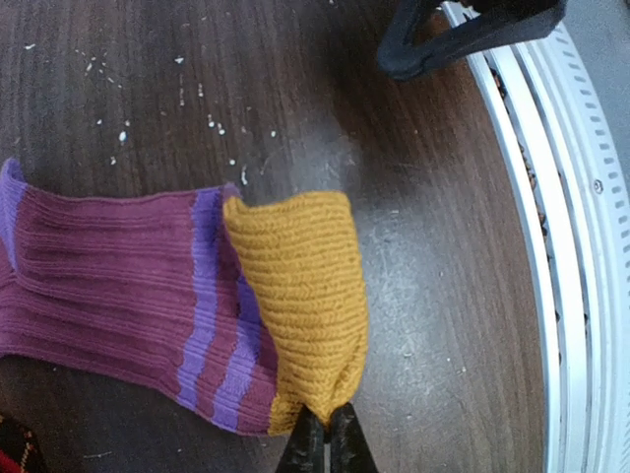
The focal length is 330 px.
Query: What's the length of the vector from point <269, 67> to point <344, 458> in centimetres?
Result: approximately 15.3 cm
Query: What's the length of the vector from point <168, 179> to point <323, 140> in centimetres?
Result: approximately 6.9 cm
Query: What's the length of the vector from point <306, 110> to point <389, 163> in centimetres?
Result: approximately 4.4 cm
Query: How far away from the viewer does point <168, 179> sit in centimetres?
Result: approximately 12.7 cm
